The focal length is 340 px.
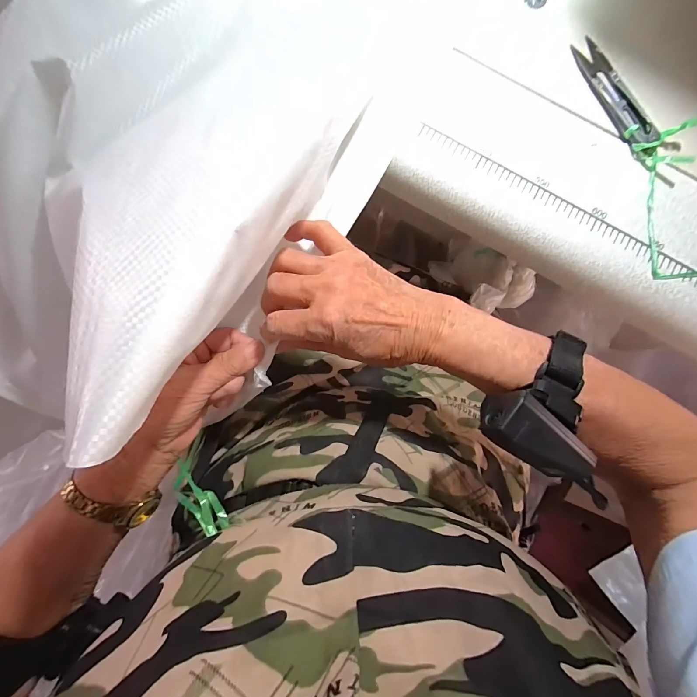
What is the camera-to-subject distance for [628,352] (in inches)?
26.99

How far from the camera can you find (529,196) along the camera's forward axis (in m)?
0.260

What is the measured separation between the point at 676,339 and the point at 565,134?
0.622 ft

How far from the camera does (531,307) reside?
2.581 ft

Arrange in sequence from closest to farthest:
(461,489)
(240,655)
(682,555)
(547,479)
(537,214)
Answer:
(240,655), (682,555), (537,214), (461,489), (547,479)

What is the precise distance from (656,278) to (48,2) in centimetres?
45.5

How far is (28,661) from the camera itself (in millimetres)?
213

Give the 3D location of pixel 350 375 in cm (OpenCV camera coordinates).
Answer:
(0.3, 3.5, 43.4)

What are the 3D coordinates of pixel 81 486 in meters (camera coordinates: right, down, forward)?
(-0.170, 0.087, 0.214)

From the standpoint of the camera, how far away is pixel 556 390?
8.42 inches

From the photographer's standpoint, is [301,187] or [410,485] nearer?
[301,187]

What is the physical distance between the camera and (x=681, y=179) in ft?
0.856

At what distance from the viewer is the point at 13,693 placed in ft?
0.682

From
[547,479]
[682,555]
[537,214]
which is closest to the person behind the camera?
[682,555]

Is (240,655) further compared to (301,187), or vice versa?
(301,187)

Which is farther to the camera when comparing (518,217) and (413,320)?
(518,217)

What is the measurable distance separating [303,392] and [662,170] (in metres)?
0.369

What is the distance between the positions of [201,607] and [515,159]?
1.148 ft

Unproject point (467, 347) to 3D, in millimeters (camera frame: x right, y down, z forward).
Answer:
(81, 0, 230)

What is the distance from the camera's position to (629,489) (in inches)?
9.20

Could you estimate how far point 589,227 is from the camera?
25.8 centimetres

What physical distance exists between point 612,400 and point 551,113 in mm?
223

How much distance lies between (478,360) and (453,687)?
0.165m
